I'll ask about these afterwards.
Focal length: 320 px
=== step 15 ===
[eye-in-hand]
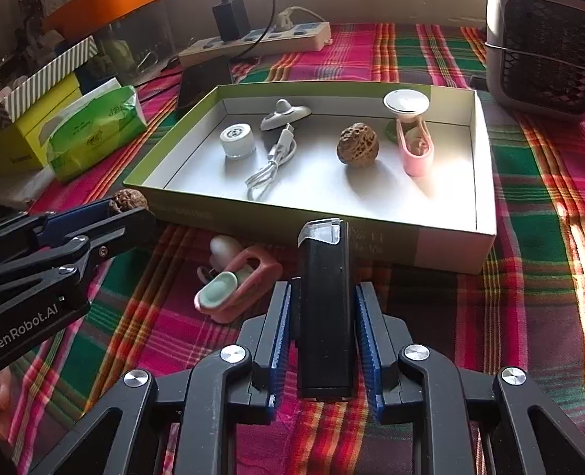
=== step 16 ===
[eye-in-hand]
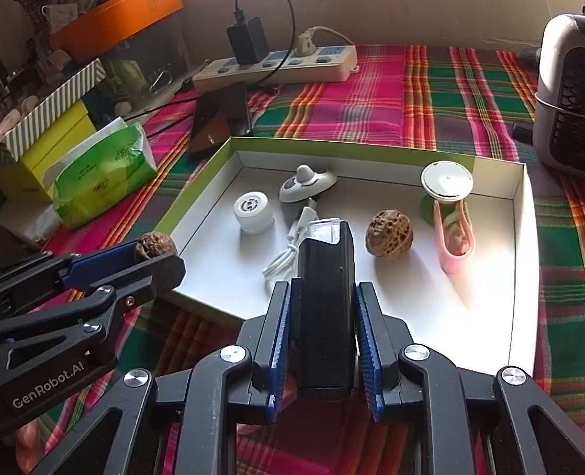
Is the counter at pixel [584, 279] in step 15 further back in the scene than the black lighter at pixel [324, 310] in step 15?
yep
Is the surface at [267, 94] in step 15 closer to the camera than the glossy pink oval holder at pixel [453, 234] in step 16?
nope
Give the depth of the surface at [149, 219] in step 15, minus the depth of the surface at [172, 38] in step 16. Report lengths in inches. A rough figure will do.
-14 inches
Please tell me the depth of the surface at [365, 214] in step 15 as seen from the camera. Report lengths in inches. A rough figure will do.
8 inches
